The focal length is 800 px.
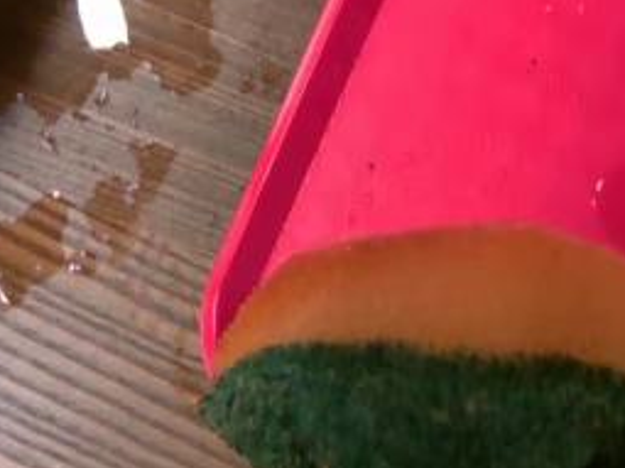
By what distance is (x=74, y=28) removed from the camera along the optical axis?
0.807 feet

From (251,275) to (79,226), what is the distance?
5.3 centimetres

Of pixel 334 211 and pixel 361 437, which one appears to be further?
pixel 334 211

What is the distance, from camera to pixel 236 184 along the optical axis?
0.250 meters

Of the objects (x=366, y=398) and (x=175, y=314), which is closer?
(x=366, y=398)

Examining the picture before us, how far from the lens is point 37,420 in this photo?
0.262 meters

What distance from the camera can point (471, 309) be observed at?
7.8 centimetres

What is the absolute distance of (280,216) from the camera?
24.6cm

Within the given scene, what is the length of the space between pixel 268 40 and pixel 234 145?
0.033 metres

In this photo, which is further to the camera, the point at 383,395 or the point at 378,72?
the point at 378,72

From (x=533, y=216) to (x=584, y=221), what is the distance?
0.056 ft

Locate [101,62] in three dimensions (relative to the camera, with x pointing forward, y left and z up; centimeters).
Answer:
(24.7, 6.0, 5.0)

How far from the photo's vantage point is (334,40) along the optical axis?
22.9cm

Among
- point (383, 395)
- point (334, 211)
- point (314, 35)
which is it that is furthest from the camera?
point (334, 211)

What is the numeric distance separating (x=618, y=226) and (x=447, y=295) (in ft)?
0.607

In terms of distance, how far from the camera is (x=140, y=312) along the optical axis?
256mm

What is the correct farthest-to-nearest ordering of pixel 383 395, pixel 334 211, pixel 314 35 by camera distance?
1. pixel 334 211
2. pixel 314 35
3. pixel 383 395

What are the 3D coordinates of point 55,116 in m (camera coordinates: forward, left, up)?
(0.250, 0.073, 0.034)

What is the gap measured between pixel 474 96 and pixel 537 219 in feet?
0.142

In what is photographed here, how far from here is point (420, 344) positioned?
77 mm

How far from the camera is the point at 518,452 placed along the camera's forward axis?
2.82 inches

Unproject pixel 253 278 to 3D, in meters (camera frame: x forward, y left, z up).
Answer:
(0.248, 0.017, -0.014)
